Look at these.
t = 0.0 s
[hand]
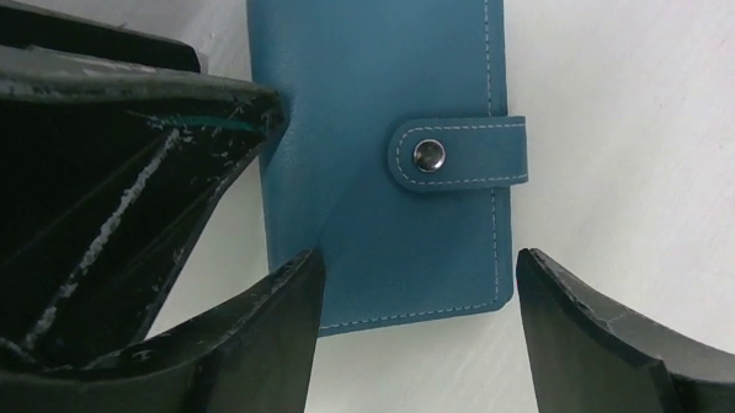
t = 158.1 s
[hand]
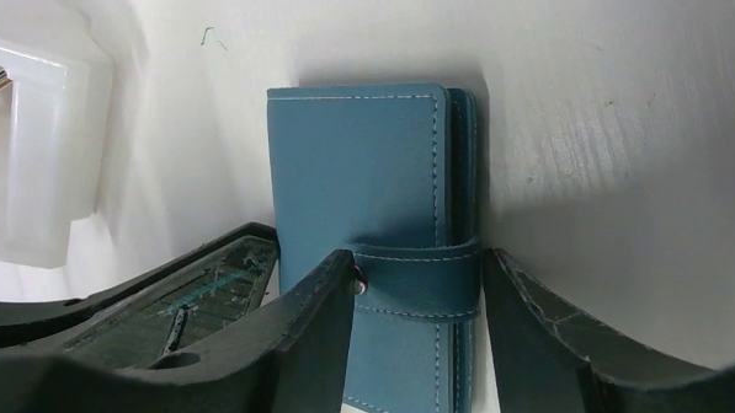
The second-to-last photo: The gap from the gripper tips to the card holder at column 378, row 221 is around two centimetres.
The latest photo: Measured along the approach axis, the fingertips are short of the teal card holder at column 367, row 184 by two centimetres.
